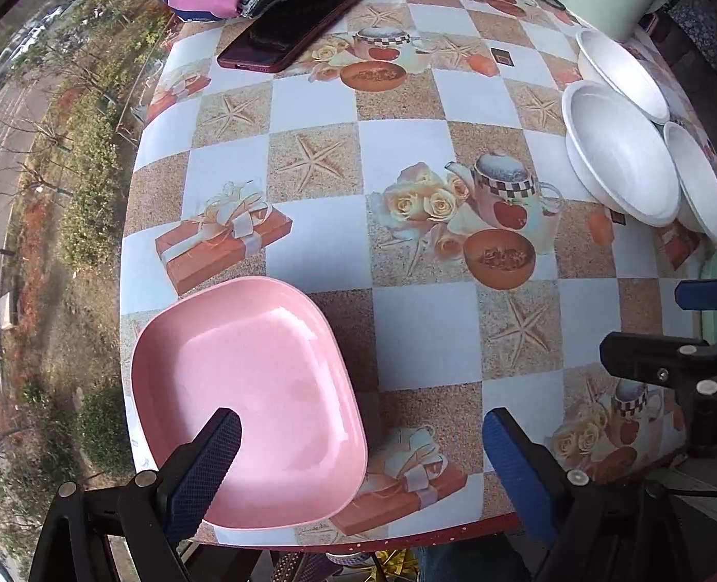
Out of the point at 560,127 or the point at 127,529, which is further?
the point at 560,127

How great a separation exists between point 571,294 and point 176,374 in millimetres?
282

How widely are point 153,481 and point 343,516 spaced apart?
157mm

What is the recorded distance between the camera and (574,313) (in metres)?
0.19

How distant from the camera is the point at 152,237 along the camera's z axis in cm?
19.8

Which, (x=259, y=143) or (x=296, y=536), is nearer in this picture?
(x=296, y=536)

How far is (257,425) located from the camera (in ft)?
0.59

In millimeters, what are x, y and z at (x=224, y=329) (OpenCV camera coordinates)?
(-85, 23, 187)

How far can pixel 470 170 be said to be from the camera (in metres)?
0.20

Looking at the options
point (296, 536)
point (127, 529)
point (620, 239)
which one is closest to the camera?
point (127, 529)

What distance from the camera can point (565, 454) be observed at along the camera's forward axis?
0.575 feet

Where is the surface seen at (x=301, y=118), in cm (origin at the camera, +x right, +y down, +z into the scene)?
(-4.2, -13.0, 20.9)

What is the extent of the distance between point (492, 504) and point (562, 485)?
156 millimetres

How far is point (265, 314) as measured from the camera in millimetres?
187

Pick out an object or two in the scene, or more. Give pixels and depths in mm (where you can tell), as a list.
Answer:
- pink square plate (251, 400): 182 mm
- dark red phone (286, 30)
- round table (410, 113): 210 mm

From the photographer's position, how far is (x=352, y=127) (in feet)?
0.68

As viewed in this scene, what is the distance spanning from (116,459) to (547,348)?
1384mm

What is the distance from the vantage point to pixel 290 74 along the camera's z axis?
216 mm
